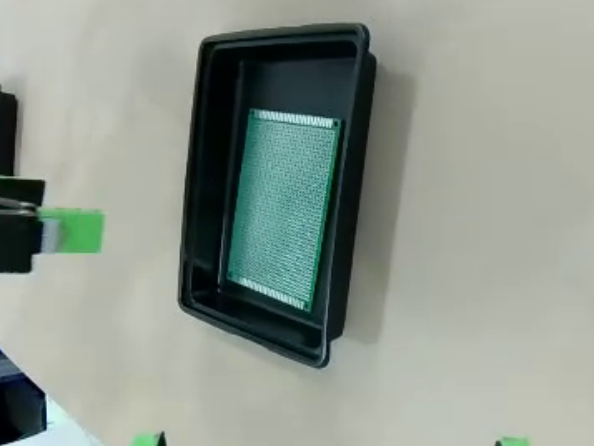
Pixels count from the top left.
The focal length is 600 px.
Let me know the depth of the surface at (328, 172). Give it in cm. Reply in plain English.
About 35.7 cm from the camera.
nearer the camera? the surface at (158, 277) or the surface at (238, 268)
Reply in plain English.
Pretty sure it's the surface at (238, 268).
depth from camera for the surface at (450, 125)
Give it in cm. Reply in plain English.
Somewhere near 30.5 cm.
If I'm looking through this camera, how far away is the surface at (257, 160), in cm? Reply in plain English.
It's roughly 39.8 cm from the lens.
What's the camera depth reading for the surface at (265, 125), in cm? Reply in plain English.
Looks like 39.2 cm.
